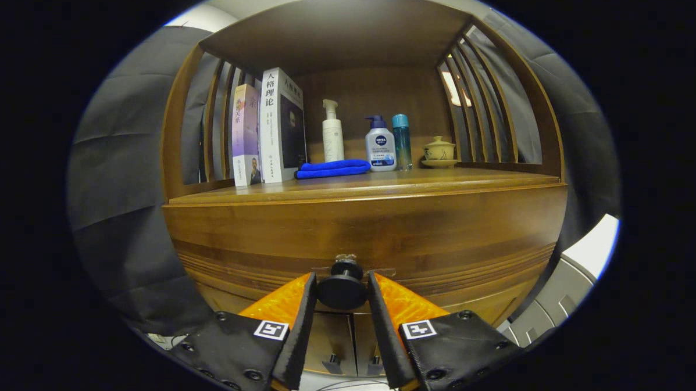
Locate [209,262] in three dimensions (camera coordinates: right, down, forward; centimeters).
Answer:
(-18.8, 10.3, 19.1)

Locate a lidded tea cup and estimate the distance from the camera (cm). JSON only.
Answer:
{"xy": [439, 150], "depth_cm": 37.9}

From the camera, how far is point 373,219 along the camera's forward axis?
0.500 feet

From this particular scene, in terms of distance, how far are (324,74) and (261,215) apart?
20.50 inches

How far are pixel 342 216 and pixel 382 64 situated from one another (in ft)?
1.77

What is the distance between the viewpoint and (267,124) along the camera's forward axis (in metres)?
0.29

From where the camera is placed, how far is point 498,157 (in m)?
0.26

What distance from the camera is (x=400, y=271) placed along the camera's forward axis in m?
0.16

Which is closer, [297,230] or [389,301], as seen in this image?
[389,301]

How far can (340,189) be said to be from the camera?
0.16 meters

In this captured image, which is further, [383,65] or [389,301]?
[383,65]

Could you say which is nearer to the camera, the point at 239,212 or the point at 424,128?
the point at 239,212

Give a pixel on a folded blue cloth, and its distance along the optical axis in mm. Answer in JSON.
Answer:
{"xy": [332, 169], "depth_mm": 342}

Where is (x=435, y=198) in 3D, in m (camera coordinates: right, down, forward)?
(0.070, 0.003, 0.142)

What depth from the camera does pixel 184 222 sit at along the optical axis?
0.19 meters

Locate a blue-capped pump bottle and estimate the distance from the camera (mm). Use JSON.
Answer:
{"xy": [381, 143], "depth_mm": 376}

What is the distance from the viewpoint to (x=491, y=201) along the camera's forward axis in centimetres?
13.7

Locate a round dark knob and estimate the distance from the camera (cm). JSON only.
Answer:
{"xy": [343, 290], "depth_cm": 11.9}

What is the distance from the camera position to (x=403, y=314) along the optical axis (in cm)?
8.0

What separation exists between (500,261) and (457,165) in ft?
1.21

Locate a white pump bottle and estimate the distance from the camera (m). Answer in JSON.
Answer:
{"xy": [332, 134], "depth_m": 0.385}

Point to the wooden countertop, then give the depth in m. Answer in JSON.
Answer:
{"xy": [463, 183], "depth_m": 0.145}

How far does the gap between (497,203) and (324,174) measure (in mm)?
273
